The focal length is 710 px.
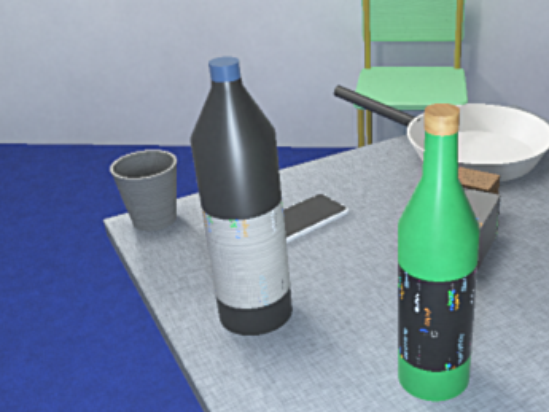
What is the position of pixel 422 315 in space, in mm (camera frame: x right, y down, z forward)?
(139, 103, 657)

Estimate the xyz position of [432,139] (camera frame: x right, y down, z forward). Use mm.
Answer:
(133, -57, 592)

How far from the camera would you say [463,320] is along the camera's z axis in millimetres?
661

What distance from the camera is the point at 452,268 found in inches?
24.58

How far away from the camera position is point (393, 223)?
1008mm

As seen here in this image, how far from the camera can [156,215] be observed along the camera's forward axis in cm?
103.5

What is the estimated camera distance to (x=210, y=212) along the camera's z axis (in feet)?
2.482

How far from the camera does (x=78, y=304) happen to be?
2.521 meters

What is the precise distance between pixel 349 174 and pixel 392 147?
0.123 meters

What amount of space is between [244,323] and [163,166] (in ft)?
1.128

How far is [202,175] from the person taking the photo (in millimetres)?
739

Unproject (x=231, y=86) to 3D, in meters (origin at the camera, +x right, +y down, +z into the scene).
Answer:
(-0.041, -0.117, 0.707)

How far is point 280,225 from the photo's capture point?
2.564 feet

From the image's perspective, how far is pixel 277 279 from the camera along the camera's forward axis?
0.801m
